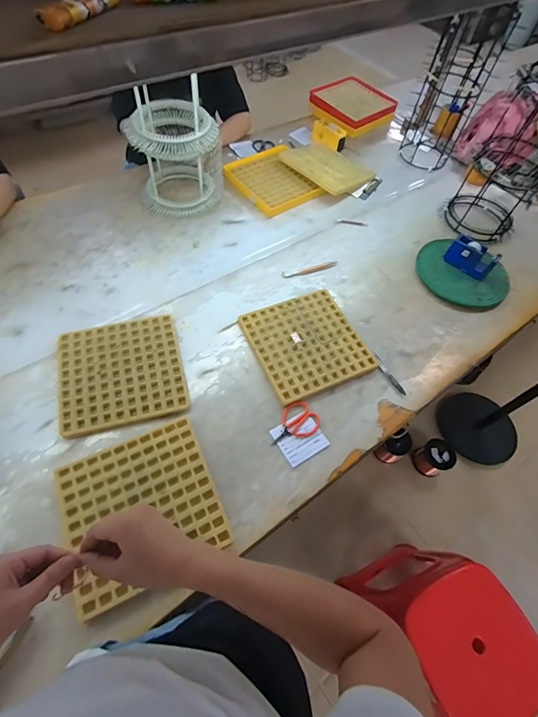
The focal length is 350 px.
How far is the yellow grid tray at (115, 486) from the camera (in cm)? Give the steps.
Endpoints: (67, 548), (215, 486)
True size ≈ 29.3 cm
Size in the image = sqrt((215 - 67)^2 + (548 - 486)^2) = 160 px
Depth = focal length * true size / size in the image = 350 * 29.3 / 160 = 64.1 cm
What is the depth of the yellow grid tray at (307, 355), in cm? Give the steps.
Endpoints: (259, 363), (350, 325)
True size ≈ 24.4 cm
Size in the image = sqrt((350 - 259)^2 + (363 - 325)^2) = 99 px
Depth = focal length * true size / size in the image = 350 * 24.4 / 99 = 86.3 cm
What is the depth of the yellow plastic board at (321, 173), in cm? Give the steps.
Endpoints: (287, 150), (360, 188)
True size ≈ 28.3 cm
Size in the image = sqrt((360 - 287)^2 + (188 - 150)^2) = 82 px
Depth = focal length * true size / size in the image = 350 * 28.3 / 82 = 120.8 cm
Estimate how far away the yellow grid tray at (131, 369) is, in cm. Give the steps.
Endpoints: (57, 388), (182, 363)
True size ≈ 28.7 cm
Size in the image = sqrt((182 - 57)^2 + (388 - 363)^2) = 127 px
Depth = focal length * true size / size in the image = 350 * 28.7 / 127 = 79.1 cm
